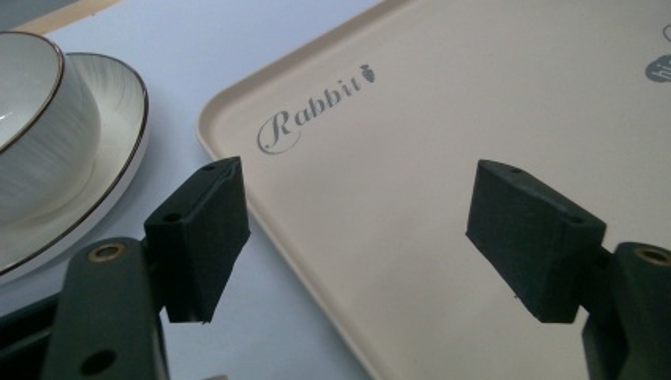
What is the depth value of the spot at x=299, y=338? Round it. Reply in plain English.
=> In this image, the depth of the spot at x=299, y=338 is roughly 16 cm.
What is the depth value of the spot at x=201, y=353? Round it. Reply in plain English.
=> In this image, the depth of the spot at x=201, y=353 is roughly 16 cm.
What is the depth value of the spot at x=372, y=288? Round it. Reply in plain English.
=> In this image, the depth of the spot at x=372, y=288 is roughly 17 cm.
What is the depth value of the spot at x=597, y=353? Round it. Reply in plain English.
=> In this image, the depth of the spot at x=597, y=353 is roughly 7 cm.
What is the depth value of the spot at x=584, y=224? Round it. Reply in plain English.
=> In this image, the depth of the spot at x=584, y=224 is roughly 7 cm.
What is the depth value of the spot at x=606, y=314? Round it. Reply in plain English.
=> In this image, the depth of the spot at x=606, y=314 is roughly 7 cm.
